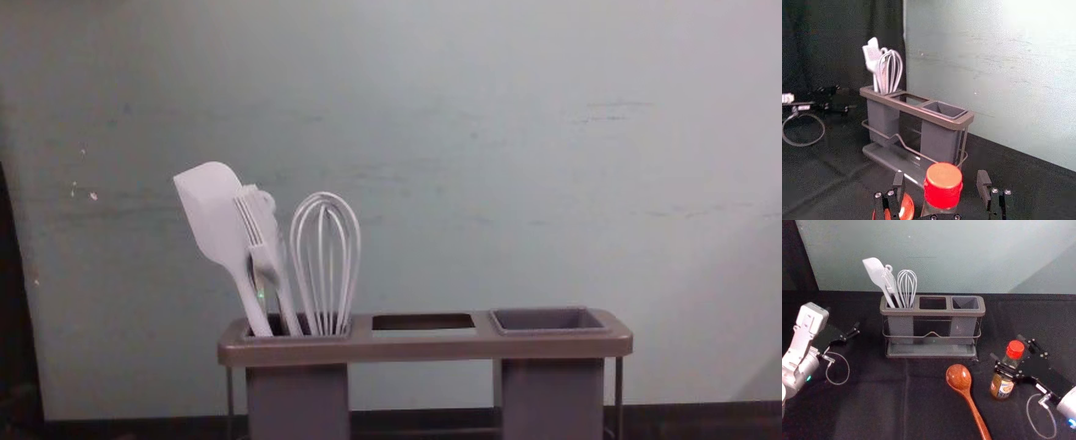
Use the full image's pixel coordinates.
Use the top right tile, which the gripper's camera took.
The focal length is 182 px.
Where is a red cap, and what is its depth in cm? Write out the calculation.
Pixel: (943, 185)
Edge pixels: (939, 208), (947, 163)
Span in pixels = √((947 − 939)² + (208 − 163)²) = 46 px
Physical span ≈ 3.4 cm
Distance = focal length × physical span / span in pixels = 182 × 3.4 / 46 = 13.5 cm
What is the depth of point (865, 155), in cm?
42.2
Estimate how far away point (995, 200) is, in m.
0.127
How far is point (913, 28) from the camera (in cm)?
92.3
